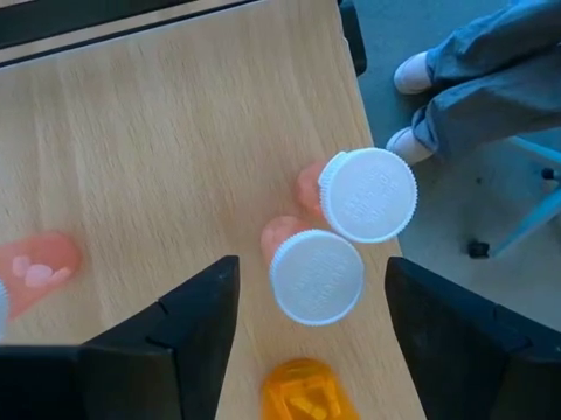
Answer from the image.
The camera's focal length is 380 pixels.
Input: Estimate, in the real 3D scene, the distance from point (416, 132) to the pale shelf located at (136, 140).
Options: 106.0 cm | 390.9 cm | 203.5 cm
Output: 106.0 cm
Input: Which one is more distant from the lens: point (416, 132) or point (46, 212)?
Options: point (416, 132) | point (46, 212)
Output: point (416, 132)
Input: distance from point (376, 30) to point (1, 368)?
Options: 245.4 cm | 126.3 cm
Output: 126.3 cm
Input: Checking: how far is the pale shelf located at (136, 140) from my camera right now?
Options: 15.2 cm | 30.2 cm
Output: 15.2 cm
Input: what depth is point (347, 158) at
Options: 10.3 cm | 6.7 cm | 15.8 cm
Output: 10.3 cm
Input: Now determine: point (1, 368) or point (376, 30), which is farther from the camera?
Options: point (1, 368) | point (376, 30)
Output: point (376, 30)
